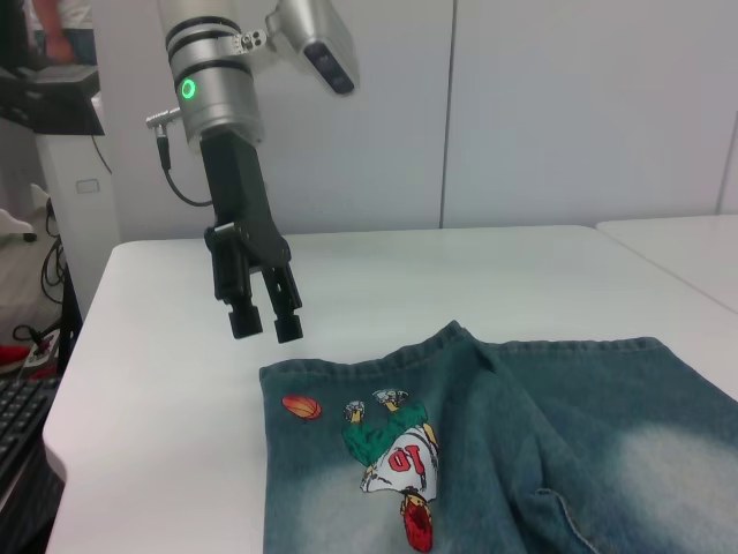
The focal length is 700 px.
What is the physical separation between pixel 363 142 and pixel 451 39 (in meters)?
0.140

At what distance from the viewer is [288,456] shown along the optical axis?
0.392 meters

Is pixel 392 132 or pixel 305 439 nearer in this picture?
pixel 305 439

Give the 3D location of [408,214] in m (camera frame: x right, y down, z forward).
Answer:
(0.037, -0.075, 0.811)

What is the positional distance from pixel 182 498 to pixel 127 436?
7.3cm

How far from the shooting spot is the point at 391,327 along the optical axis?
0.566 meters

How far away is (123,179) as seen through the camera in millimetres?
742

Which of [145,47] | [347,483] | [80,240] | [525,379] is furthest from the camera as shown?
[80,240]

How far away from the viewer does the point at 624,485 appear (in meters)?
0.381

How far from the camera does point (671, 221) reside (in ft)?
2.824

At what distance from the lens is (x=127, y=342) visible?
0.537m

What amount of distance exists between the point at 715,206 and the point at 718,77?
159mm

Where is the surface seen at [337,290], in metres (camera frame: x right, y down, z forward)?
(-0.037, 0.010, 0.639)

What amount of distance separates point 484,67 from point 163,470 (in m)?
0.545

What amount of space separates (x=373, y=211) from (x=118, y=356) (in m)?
0.366

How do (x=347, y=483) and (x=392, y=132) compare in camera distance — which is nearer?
(x=347, y=483)

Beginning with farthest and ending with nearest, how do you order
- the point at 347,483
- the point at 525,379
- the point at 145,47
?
the point at 145,47 > the point at 525,379 > the point at 347,483

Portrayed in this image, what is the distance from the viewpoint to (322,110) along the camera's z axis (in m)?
0.743

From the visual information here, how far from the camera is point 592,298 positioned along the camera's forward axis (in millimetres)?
631

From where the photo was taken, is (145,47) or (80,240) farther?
(80,240)

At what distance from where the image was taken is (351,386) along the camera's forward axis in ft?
1.546

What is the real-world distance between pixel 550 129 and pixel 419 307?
31.7 centimetres

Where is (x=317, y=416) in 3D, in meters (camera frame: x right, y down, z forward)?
(-0.037, 0.085, 0.434)
